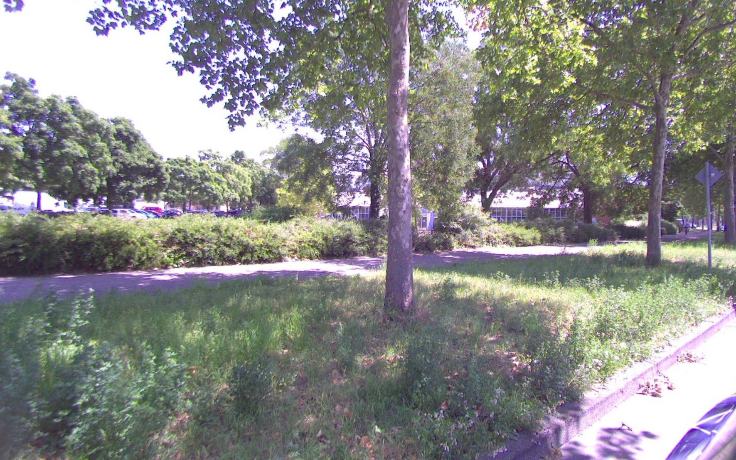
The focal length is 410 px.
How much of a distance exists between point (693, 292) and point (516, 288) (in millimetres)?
3012

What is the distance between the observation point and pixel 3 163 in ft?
78.4

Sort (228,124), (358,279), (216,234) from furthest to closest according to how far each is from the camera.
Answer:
(216,234) → (358,279) → (228,124)

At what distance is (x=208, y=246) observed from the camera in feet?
36.6

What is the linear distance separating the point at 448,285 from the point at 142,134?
41200 millimetres

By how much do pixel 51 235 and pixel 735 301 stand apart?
13.9m

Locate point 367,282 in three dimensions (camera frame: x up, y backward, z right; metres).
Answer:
(-1.02, -8.36, 0.00)

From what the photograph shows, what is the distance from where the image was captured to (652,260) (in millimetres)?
12404

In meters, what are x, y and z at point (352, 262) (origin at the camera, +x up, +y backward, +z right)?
(-0.96, -12.61, -0.48)

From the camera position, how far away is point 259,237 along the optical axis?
41.0 ft

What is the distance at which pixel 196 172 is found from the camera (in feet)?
174

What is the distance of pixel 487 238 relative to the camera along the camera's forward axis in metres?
21.3

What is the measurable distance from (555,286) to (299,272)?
230 inches

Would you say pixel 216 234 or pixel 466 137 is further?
pixel 466 137

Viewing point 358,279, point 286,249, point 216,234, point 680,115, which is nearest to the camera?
point 358,279

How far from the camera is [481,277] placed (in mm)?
9274

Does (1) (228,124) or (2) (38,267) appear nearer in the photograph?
(1) (228,124)

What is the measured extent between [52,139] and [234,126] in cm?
3053

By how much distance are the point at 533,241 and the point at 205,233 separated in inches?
680

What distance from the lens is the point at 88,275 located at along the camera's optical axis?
9.31 meters

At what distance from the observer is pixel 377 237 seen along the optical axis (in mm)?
15307

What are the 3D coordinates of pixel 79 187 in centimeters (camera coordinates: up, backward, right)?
(300, -3045, -2107)

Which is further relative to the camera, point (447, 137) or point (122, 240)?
point (447, 137)
